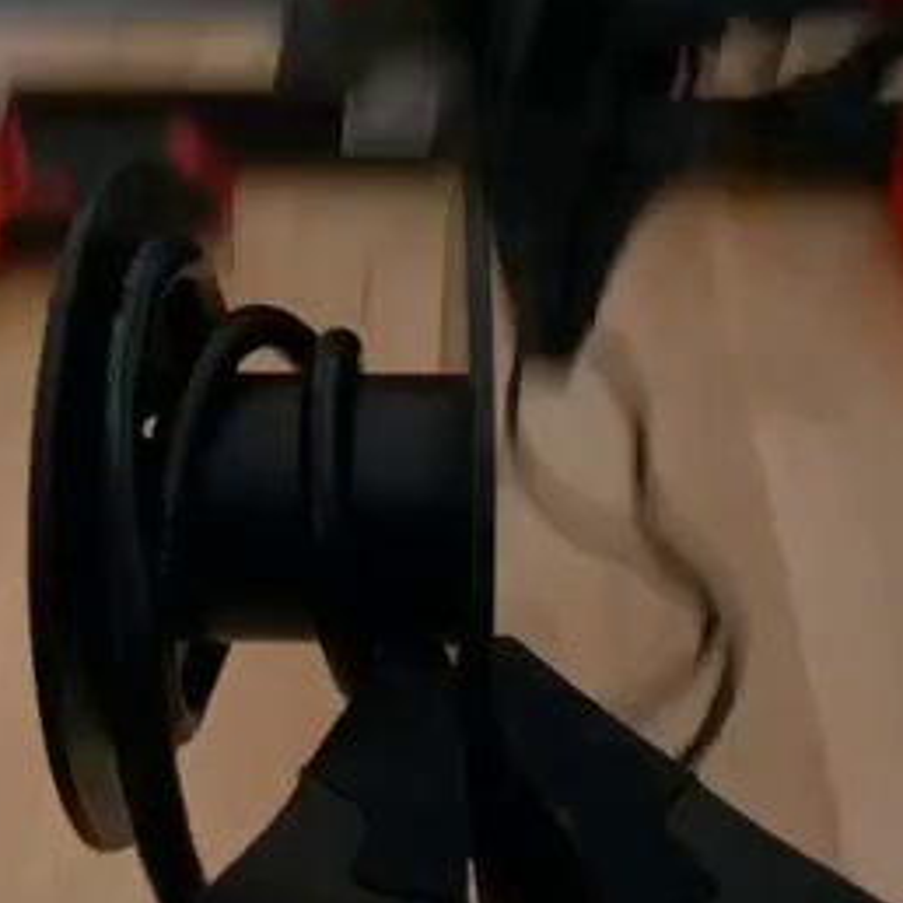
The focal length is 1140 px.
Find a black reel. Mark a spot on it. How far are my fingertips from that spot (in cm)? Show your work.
Where the fingertips would meet: pixel (469, 687), depth ≈ 11.0 cm
Black reel: pixel (260, 498), depth ≈ 11.4 cm
Forward = object depth - fingertip depth = 11.4 - 11.0 = 0.4 cm
Right of the fingertips ≈ -2.0 cm
Down from the fingertips ≈ -1.8 cm
Straight-line distance = sqrt(forward^2 + right^2 + down^2) = sqrt(0.4^2 + (-2.0)^2 + (-1.8)^2) = 2.7 cm
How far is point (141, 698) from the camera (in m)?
0.108
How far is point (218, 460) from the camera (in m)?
0.116
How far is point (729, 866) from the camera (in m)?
0.064
